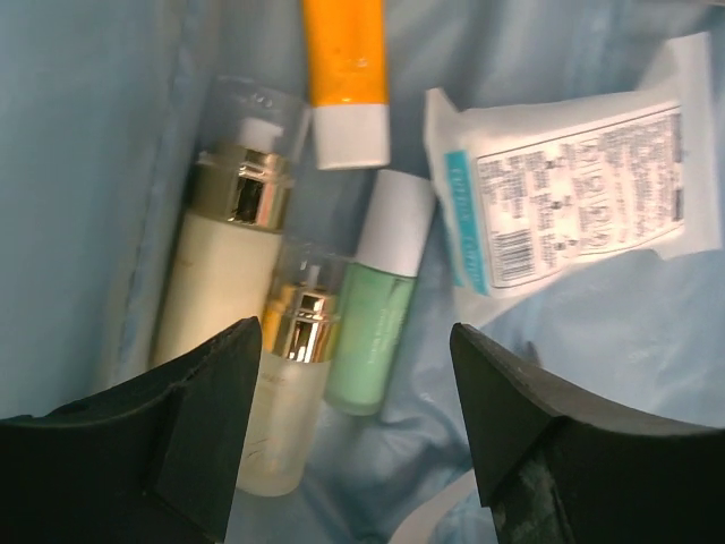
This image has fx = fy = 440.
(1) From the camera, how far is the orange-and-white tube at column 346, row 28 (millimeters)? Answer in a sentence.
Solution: The estimated depth of the orange-and-white tube at column 346, row 28 from the camera is 190 millimeters.
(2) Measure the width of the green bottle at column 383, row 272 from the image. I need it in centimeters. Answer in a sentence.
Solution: The green bottle at column 383, row 272 is roughly 3.2 centimeters across.
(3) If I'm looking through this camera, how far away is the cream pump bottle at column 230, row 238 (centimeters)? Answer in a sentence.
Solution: The camera sees the cream pump bottle at column 230, row 238 at a depth of 18.0 centimeters.
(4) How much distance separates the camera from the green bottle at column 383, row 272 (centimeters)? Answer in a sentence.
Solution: From the lens, the green bottle at column 383, row 272 is about 20.9 centimeters away.
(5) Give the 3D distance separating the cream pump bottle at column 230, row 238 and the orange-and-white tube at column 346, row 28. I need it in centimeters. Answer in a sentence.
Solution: From the cream pump bottle at column 230, row 238 to the orange-and-white tube at column 346, row 28 it is 10.3 centimeters.
